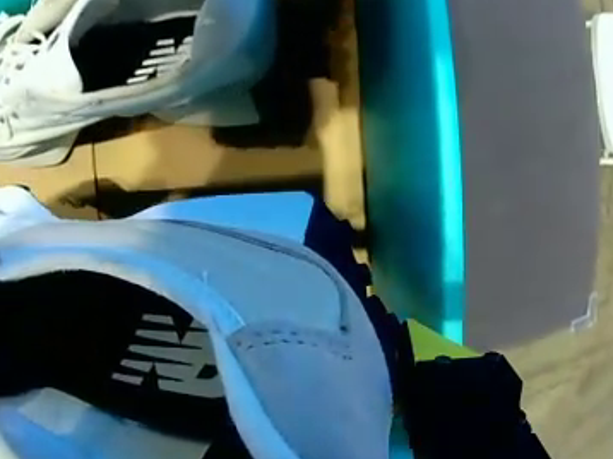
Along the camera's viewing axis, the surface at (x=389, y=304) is 8.7in out.
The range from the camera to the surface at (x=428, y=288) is 5.8in.
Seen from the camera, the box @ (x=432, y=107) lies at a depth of 4.7in.
